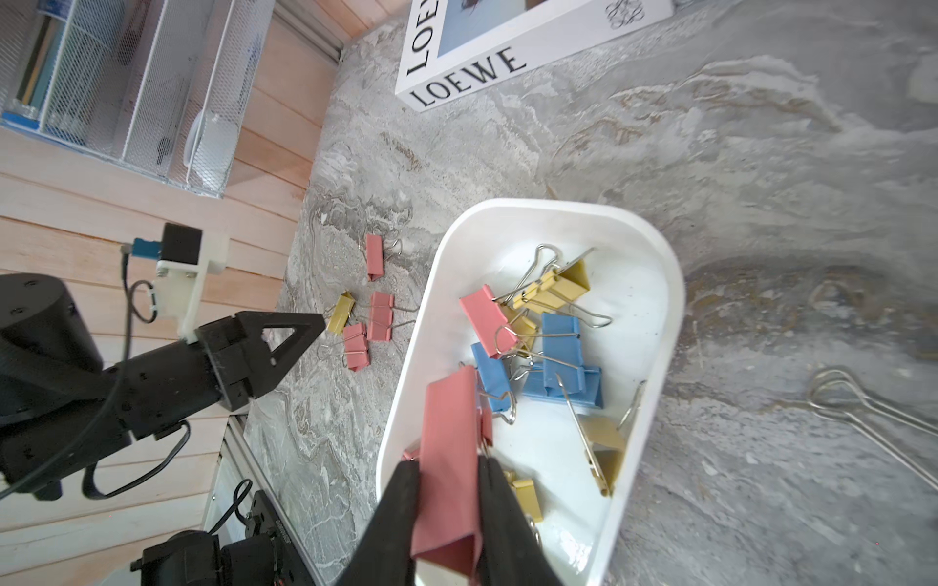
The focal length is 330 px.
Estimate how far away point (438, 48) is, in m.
0.350
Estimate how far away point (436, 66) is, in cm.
34.8
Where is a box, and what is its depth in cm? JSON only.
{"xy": [474, 43], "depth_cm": 31.4}
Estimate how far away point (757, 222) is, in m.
0.186
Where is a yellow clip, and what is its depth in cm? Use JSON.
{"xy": [347, 302], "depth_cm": 42.9}
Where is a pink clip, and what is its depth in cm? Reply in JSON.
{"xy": [483, 312], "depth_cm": 25.9}
